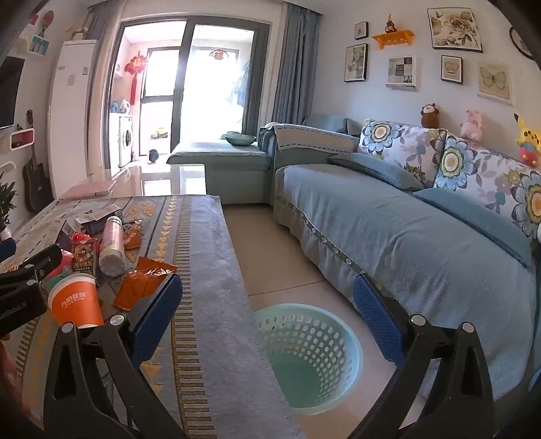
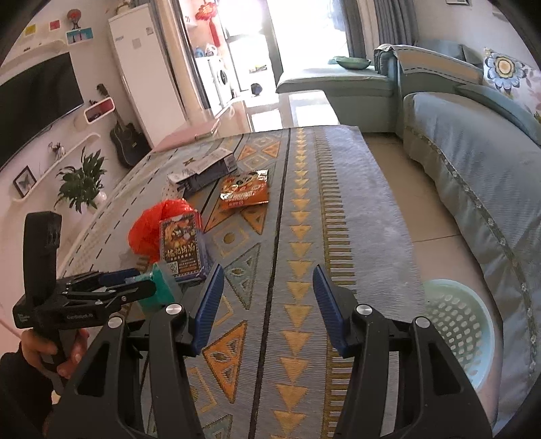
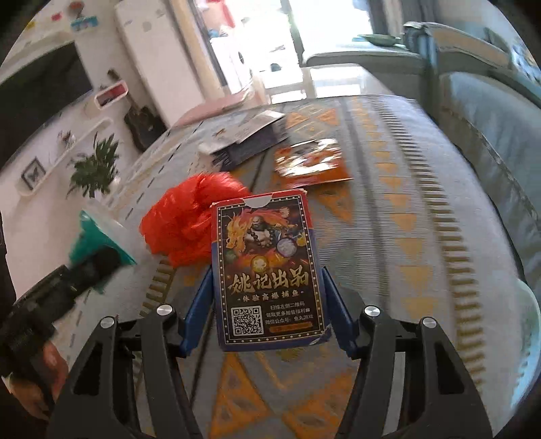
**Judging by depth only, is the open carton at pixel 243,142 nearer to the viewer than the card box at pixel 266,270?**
nope

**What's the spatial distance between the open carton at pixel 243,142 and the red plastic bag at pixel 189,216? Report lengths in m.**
distance from the open carton at pixel 243,142 to the red plastic bag at pixel 189,216 is roughly 0.14 meters

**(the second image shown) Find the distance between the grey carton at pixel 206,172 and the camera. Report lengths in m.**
The z-distance from the camera to the grey carton at pixel 206,172 is 0.37 meters.

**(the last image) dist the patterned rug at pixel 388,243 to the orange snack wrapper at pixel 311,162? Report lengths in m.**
The real-world distance between the patterned rug at pixel 388,243 and the orange snack wrapper at pixel 311,162 is approximately 0.13 meters.

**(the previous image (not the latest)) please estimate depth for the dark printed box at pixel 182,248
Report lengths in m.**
The camera sees the dark printed box at pixel 182,248 at a depth of 0.24 meters.

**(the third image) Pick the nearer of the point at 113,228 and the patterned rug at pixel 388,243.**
Depth-wise, of the point at 113,228 and the patterned rug at pixel 388,243, the nearer is the point at 113,228.

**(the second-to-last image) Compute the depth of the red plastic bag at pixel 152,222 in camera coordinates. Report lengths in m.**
The distance from the camera to the red plastic bag at pixel 152,222 comes out to 0.26 meters.

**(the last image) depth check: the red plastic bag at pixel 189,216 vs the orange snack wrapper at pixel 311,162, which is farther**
Of the red plastic bag at pixel 189,216 and the orange snack wrapper at pixel 311,162, the one with the larger depth is the orange snack wrapper.

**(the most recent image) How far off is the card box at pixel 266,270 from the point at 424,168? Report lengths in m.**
The real-world distance between the point at 424,168 and the card box at pixel 266,270 is approximately 0.22 meters.

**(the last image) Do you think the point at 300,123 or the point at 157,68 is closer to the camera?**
Of the point at 300,123 and the point at 157,68, the shallower in depth is the point at 300,123.

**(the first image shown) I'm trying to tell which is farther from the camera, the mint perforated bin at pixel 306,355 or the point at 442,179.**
Looking at the mint perforated bin at pixel 306,355 and the point at 442,179, the one further back is the point at 442,179.

